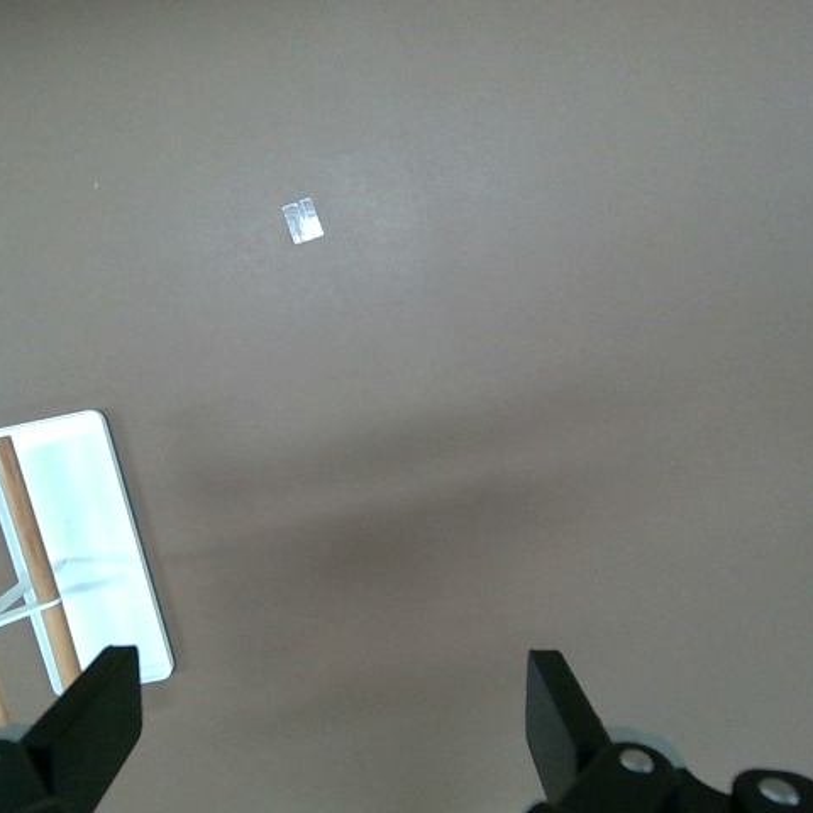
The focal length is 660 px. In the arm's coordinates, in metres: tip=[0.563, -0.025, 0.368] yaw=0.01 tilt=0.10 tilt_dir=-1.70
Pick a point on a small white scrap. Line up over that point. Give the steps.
Small white scrap: pixel (302, 221)
Spot straight below the gripper: (371, 405)
Gap right in the image ≈ -0.050 m
Gap up in the image ≈ 0.145 m
Image right, in the arm's axes = (cos(yaw), sin(yaw)) = (cos(0.01), sin(0.01)) = (1.000, 0.010)
Image up, in the arm's axes = (-sin(yaw), cos(yaw)) = (-0.010, 1.000)
Move = gap right × image right + gap up × image up = -0.050 × (1.000, 0.010) + 0.145 × (-0.010, 1.000) = (-0.051, 0.144) m
New position = tip + move = (0.563, -0.025) + (-0.051, 0.144) = (0.512, 0.119) m
Distance to move = √((-0.051)² + 0.144²) = 0.153 m
Lined up before moving (within 0.02 m)? 0.153 ≥ 0.02, so no
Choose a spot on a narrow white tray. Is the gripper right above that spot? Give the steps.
Narrow white tray: pixel (70, 464)
Spot straight below the gripper: (371, 405)
Gap right in the image ≈ -0.246 m
Gap up in the image ≈ -0.043 m
Image right, in the arm's axes = (cos(yaw), sin(yaw)) = (cos(0.01), sin(0.01)) = (1.000, 0.010)
Image up, in the arm's axes = (-sin(yaw), cos(yaw)) = (-0.010, 1.000)
Move = gap right × image right + gap up × image up = -0.246 × (1.000, 0.010) + (-0.043) × (-0.010, 1.000) = (-0.246, -0.045) m
New position = tip + move = (0.563, -0.025) + (-0.246, -0.045) = (0.317, -0.070) m
Distance to move = √((-0.246)² + (-0.045)²) = 0.250 m
Lined up (within 0.02 m)? 0.250 ≥ 0.02, so no
